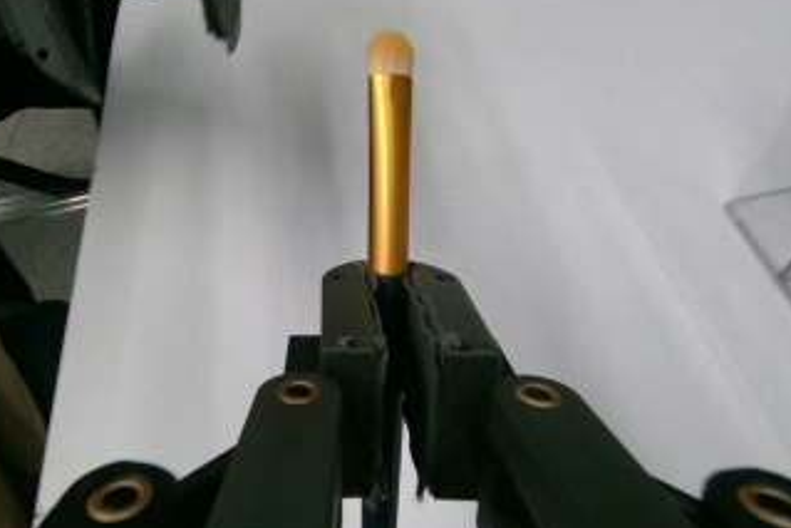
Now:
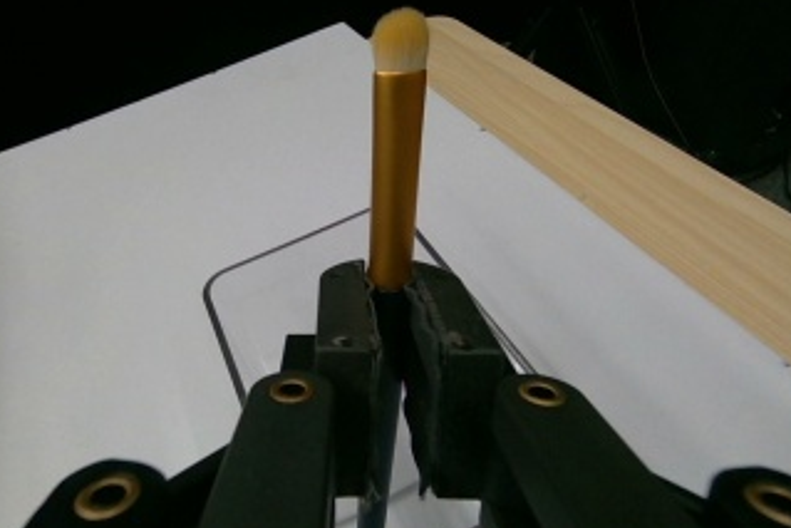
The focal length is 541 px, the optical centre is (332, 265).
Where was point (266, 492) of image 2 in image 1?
on the gripper
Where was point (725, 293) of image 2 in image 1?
out of view
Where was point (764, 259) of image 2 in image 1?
out of view
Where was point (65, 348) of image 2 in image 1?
[465, 102]
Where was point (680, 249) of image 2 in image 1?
out of view
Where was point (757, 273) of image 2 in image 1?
out of view
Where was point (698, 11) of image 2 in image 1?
out of view
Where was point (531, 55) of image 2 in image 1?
out of view
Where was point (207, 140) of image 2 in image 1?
out of view
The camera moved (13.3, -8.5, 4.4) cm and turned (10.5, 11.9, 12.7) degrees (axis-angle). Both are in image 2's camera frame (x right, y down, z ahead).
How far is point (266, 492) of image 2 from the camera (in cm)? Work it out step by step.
Same point in image 1: it moves with the camera, so can't triangulate
Depth by eye ≈ 5.3 cm
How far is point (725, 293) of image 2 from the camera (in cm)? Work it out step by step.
Same point in image 1: out of view, so can't triangulate
Depth by eye ≈ 26.5 cm
